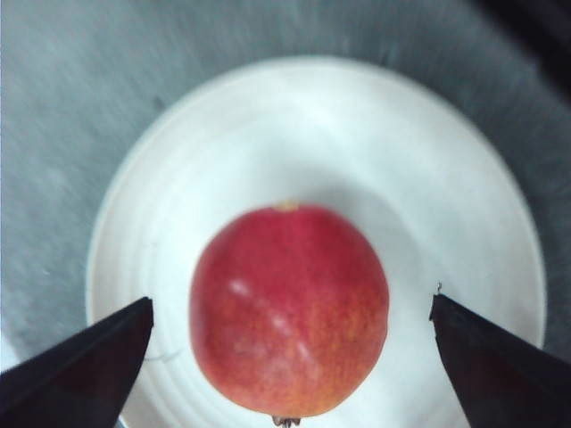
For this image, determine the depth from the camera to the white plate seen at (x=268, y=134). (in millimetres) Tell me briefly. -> Around 208 mm.
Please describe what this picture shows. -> The picture shows a round red fruit resting on a white plate on a grey surface, with dark gripper fingers visible at the lower left and lower right edges.
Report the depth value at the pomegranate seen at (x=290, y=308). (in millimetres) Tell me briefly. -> Somewhere near 131 mm.
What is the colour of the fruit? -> The fruit is red.
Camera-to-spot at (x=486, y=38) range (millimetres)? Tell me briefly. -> It's 190 mm away.
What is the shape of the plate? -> Round and flat.
